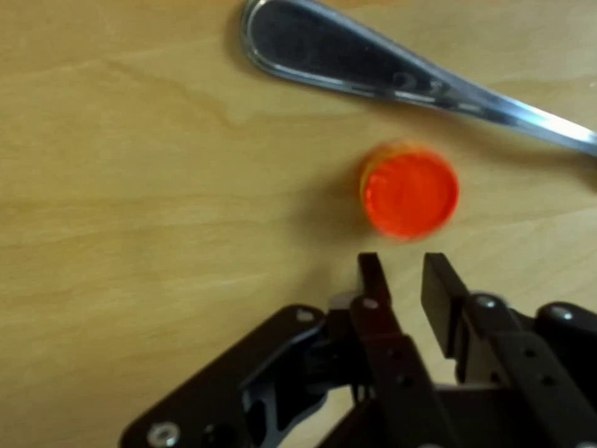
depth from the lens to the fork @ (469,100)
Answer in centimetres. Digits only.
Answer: 14.6
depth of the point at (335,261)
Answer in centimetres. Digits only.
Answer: 17.8
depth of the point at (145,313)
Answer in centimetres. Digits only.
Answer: 18.6
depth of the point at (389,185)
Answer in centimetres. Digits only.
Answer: 15.6
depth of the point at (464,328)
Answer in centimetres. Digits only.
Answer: 12.5
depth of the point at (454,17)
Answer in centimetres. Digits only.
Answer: 14.0
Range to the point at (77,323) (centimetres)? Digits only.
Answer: 18.6
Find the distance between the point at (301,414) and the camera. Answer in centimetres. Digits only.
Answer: 11.7
